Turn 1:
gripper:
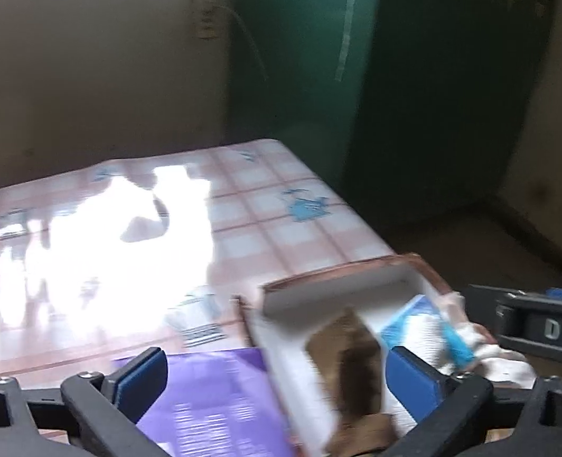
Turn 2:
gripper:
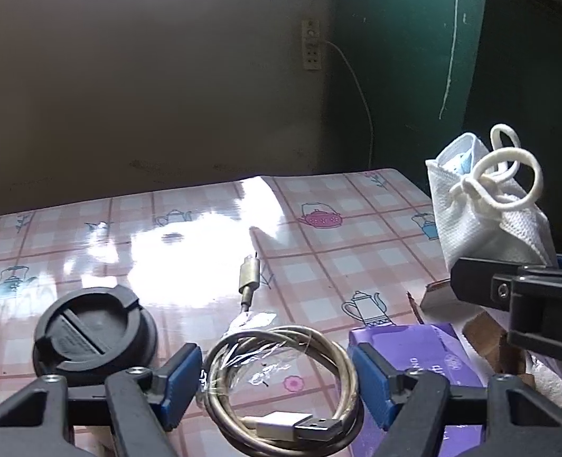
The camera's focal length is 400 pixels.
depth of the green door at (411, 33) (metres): 0.84
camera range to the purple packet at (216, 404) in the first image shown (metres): 0.20
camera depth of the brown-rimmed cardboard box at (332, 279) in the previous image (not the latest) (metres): 0.36
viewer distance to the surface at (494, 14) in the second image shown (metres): 0.64
